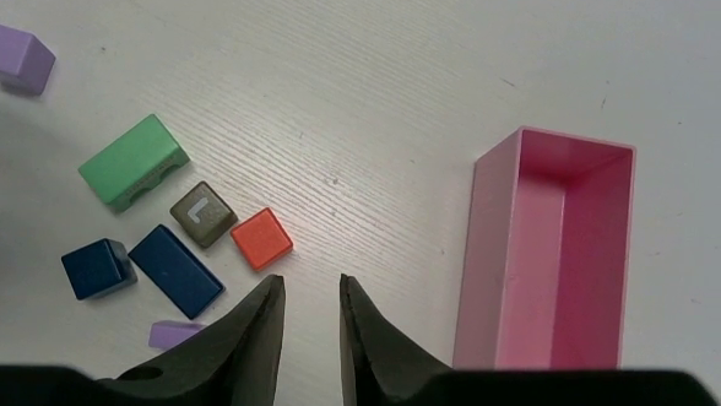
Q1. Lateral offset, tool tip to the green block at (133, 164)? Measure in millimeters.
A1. Left 119 mm

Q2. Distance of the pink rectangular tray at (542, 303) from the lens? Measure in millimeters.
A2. 339 mm

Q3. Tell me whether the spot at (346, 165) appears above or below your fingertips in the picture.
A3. Above

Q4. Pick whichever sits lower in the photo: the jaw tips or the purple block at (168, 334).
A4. The purple block at (168, 334)

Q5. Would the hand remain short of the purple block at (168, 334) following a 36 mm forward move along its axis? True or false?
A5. True

